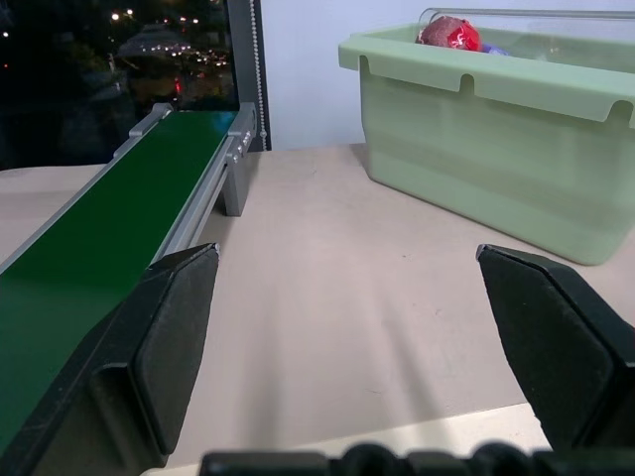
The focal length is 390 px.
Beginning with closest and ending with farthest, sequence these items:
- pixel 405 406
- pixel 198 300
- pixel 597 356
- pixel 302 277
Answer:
1. pixel 597 356
2. pixel 198 300
3. pixel 405 406
4. pixel 302 277

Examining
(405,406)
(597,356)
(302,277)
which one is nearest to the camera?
(597,356)

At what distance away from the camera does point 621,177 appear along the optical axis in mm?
245

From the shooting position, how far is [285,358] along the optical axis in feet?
0.776

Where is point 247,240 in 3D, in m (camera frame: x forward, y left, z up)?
(0.343, 0.059, -0.001)

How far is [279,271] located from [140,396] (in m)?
0.245

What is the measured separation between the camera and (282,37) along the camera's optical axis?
24.46 inches

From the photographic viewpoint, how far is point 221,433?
7.79 inches

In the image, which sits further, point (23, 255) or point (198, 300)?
point (23, 255)

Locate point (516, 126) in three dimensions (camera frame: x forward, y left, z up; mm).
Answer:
(275, -143, 80)

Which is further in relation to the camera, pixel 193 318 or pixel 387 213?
pixel 387 213

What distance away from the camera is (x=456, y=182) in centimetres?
33.9

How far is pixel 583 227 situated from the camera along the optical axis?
0.918ft

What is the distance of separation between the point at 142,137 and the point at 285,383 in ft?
0.922

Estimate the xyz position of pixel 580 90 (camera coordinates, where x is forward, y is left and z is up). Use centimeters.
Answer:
(22.4, -15.5, 8.7)

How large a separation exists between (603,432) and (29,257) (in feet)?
0.859

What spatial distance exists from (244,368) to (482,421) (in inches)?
5.25

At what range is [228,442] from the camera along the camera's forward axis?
7.64 inches

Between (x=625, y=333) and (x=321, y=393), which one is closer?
(x=625, y=333)

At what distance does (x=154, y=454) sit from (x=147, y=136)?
36.5 centimetres

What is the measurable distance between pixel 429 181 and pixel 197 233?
215 millimetres

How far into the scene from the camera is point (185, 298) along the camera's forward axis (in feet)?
0.258

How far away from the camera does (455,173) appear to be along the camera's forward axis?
1.099 feet
